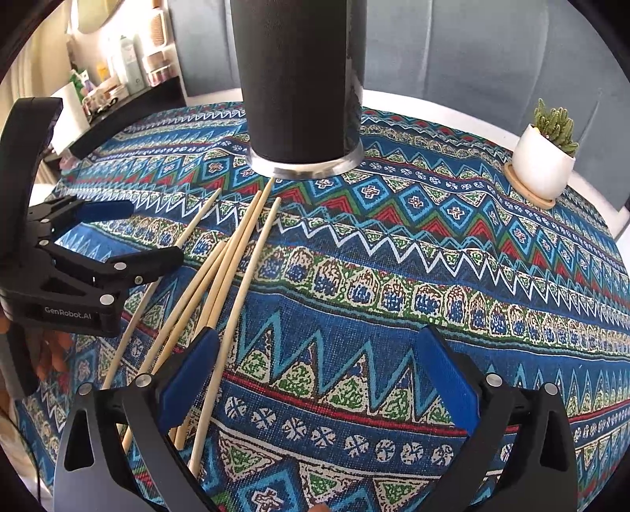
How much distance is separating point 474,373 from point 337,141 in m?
0.184

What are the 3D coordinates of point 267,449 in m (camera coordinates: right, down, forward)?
(-0.021, 0.085, 0.084)

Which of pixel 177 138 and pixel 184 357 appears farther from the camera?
pixel 177 138

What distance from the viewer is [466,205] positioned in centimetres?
16.8

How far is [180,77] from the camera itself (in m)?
0.435

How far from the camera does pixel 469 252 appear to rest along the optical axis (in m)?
0.140

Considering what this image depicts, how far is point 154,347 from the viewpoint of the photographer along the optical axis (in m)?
0.110

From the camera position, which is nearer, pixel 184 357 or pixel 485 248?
pixel 184 357

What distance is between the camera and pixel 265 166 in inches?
7.86

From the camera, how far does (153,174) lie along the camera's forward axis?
0.732ft

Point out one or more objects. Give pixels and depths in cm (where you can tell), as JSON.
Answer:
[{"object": "small potted succulent", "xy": [545, 158]}, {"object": "tall black tumbler", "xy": [299, 86], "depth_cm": 13.7}]

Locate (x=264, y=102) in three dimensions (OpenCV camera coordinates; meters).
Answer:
(-0.038, -0.122, 0.153)

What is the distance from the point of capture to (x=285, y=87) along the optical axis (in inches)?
5.44

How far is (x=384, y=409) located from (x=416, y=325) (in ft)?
0.155

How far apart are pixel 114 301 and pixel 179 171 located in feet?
0.631

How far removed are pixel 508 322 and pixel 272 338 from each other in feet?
0.471

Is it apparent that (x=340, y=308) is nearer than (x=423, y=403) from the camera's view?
No

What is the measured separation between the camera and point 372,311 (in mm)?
125
